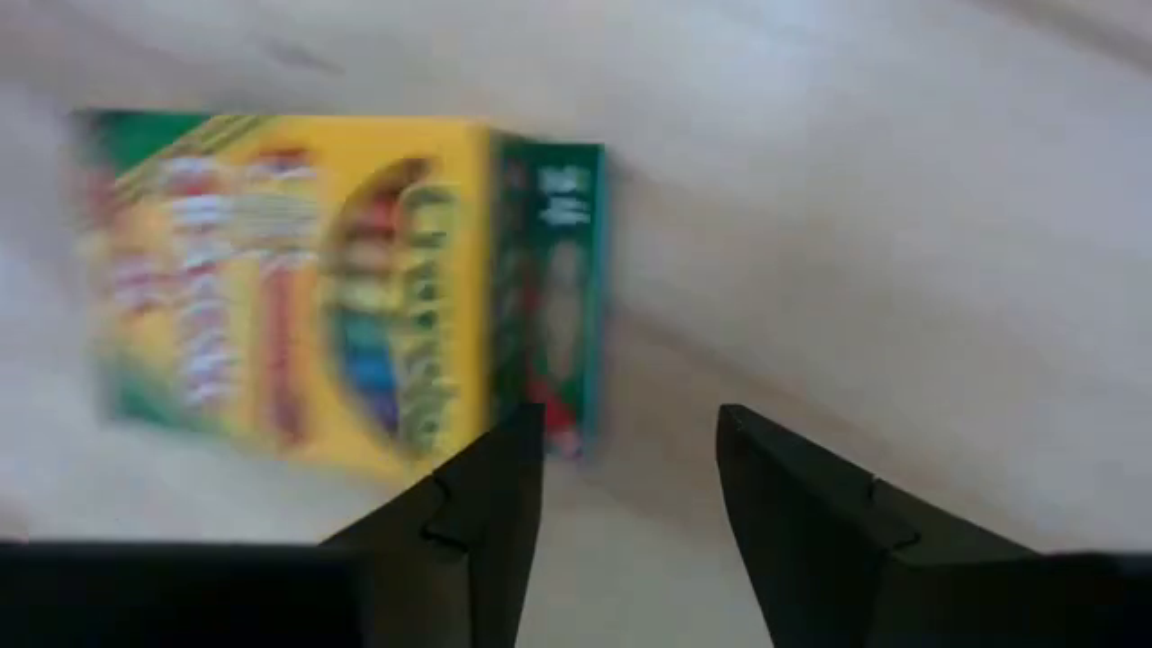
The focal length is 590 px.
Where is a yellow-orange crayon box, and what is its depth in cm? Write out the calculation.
Pixel: (301, 242)
Edges: (295, 457), (303, 115)
Apparent size = sqrt((303 - 295)^2 + (457 - 115)^2) = 342 px
Real size ≈ 6.4 cm
Depth = focal length * real size / apparent size = 590 * 6.4 / 342 = 11.0 cm
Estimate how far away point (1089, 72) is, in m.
0.09
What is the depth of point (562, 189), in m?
0.12
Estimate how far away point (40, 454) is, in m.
0.19
